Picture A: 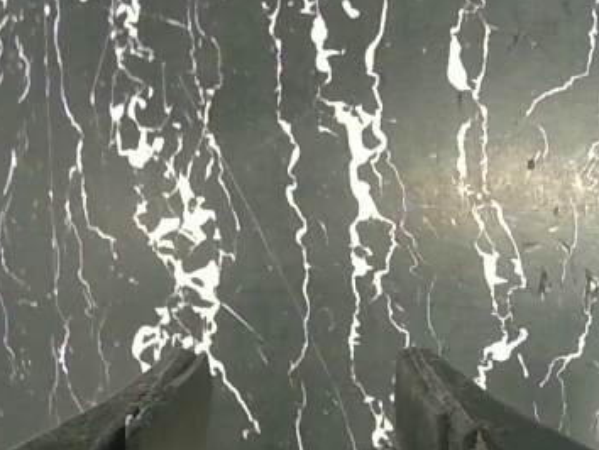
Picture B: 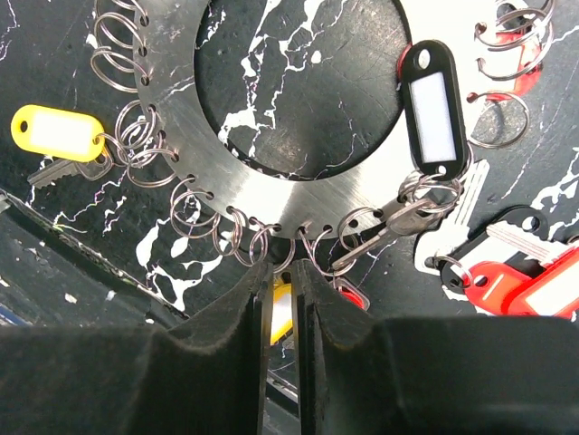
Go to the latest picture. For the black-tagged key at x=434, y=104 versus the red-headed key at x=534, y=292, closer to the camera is the black-tagged key.
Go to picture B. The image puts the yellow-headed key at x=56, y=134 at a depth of 167 mm.
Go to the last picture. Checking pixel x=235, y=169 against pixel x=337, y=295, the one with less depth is pixel x=337, y=295.
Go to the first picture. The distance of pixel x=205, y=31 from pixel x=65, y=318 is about 188 mm.
